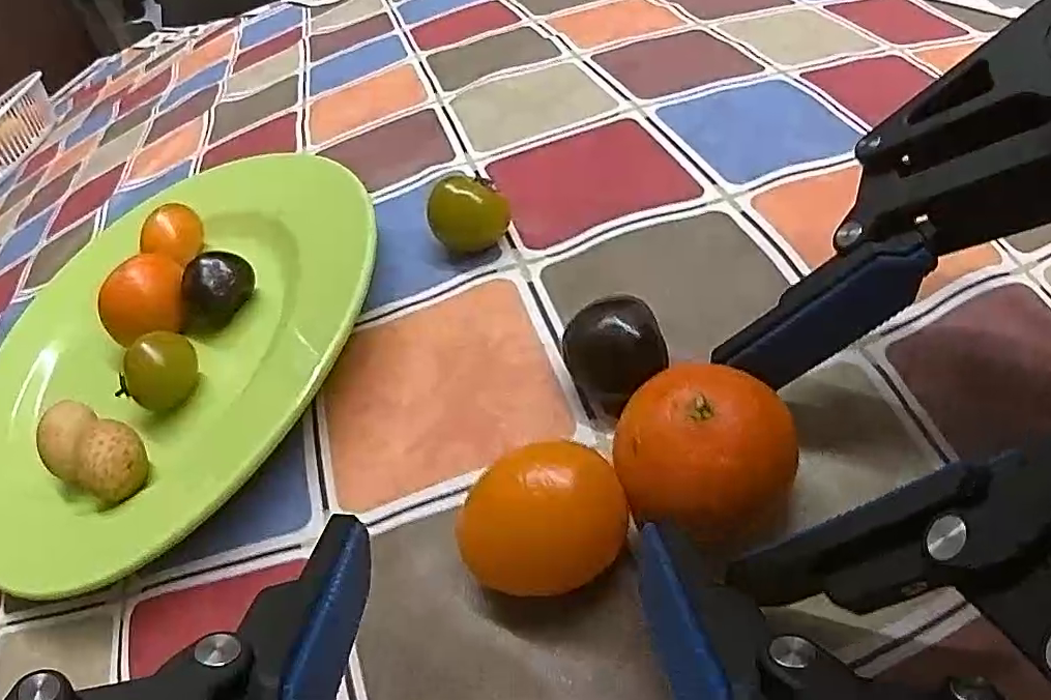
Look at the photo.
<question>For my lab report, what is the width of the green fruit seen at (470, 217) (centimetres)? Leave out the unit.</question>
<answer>2.9</answer>
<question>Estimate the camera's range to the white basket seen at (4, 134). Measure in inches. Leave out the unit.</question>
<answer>22.7</answer>
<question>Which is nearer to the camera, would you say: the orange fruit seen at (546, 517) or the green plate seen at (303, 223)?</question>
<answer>orange fruit</answer>
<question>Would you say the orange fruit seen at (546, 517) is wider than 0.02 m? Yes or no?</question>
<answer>yes</answer>
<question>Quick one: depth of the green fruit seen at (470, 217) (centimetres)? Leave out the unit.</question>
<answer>20.4</answer>
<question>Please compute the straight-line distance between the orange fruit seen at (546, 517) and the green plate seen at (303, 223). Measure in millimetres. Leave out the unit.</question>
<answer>168</answer>
